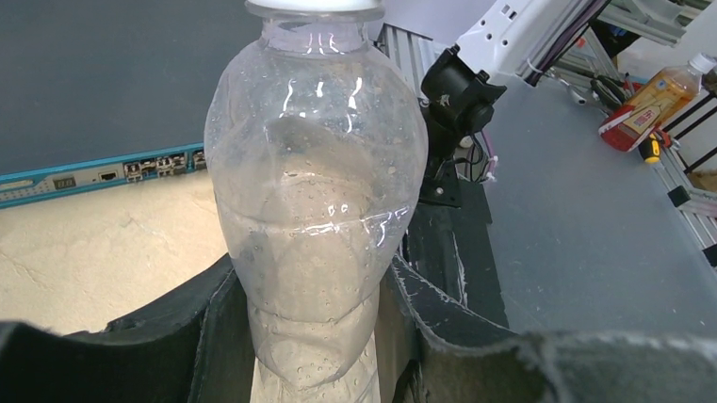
(1) As a diptych made by cutting this image in two, which panel shows the white cap @ x=702, y=61, right or left?
Solution: right
(2) Suppose the bottle @ x=671, y=89 gets bumped leftward in the photo. Does that move it toward the centre?
Solution: yes
